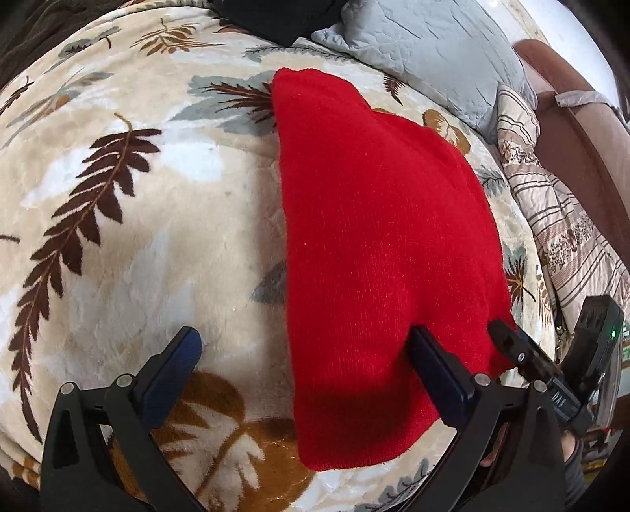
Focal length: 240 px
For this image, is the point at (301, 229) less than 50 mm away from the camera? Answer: no
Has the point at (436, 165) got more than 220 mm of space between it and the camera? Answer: no
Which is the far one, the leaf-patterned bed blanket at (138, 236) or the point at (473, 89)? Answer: The point at (473, 89) is farther.
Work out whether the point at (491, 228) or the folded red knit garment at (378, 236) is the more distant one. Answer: The point at (491, 228) lies farther out.
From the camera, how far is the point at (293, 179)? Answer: The depth is 118 mm.
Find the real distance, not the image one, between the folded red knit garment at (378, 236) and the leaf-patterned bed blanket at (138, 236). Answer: 122 mm
